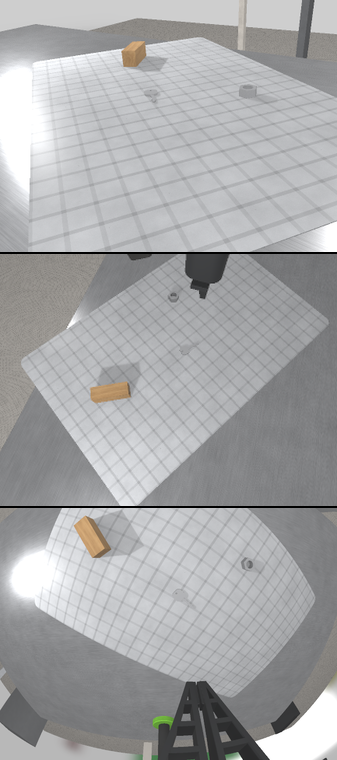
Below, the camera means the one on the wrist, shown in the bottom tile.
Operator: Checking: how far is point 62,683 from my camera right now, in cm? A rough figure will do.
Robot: 42 centimeters
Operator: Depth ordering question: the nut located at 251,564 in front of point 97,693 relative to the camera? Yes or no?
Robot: Yes
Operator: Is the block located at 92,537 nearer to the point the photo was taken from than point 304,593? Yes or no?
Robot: Yes
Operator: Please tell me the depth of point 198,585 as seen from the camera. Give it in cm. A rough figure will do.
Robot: 28 centimeters
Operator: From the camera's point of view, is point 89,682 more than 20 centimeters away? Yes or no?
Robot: Yes
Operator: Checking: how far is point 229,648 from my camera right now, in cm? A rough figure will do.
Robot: 35 centimeters
